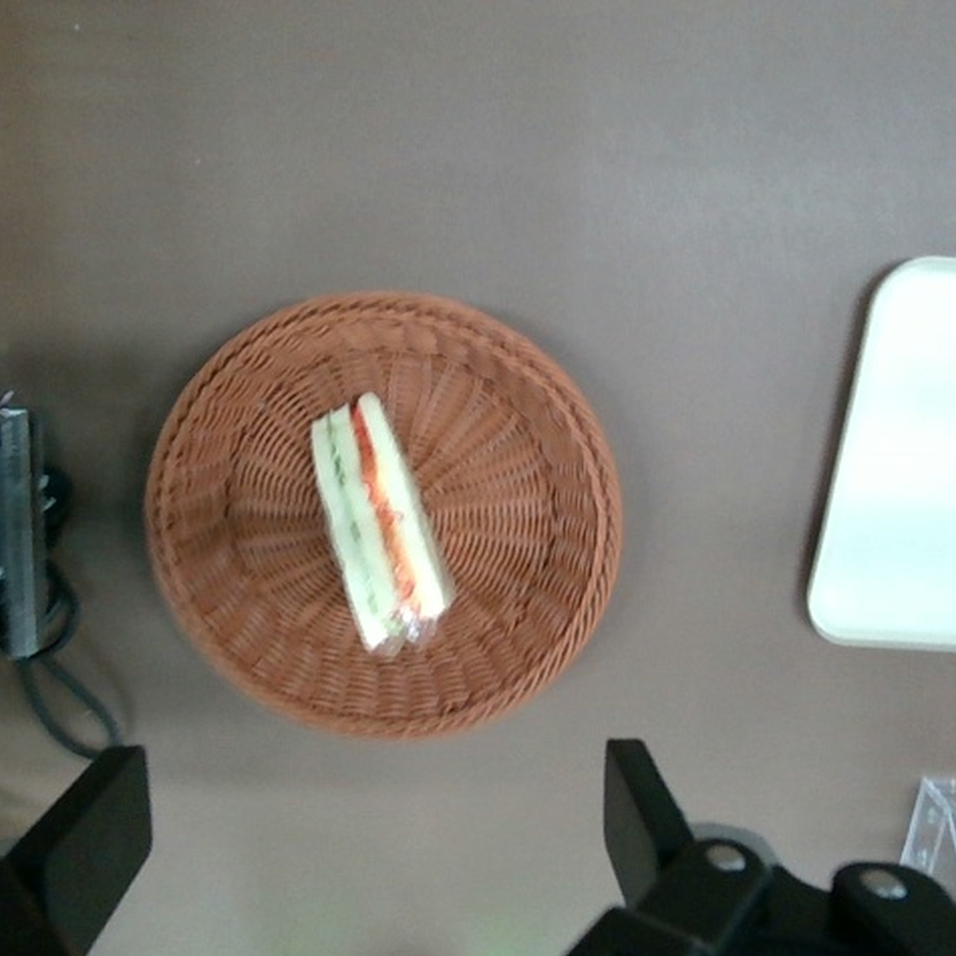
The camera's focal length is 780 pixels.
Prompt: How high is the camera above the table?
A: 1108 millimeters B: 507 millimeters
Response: B

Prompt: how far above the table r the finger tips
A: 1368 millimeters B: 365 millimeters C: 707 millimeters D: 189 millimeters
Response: B

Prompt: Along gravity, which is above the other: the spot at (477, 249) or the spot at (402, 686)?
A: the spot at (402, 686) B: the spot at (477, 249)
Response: A

